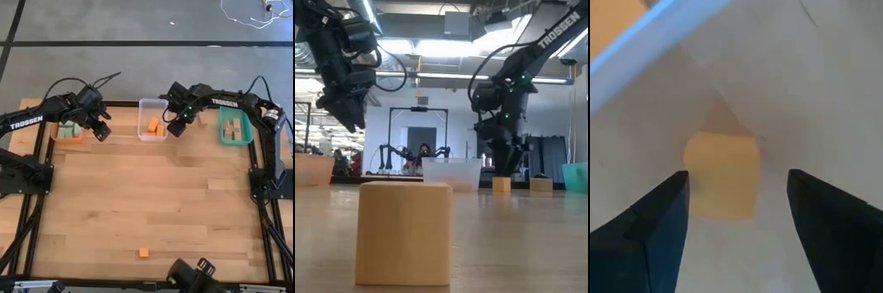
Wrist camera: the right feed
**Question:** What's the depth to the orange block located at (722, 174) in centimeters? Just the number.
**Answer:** 12.3

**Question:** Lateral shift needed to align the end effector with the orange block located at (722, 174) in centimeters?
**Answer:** 0.7 left

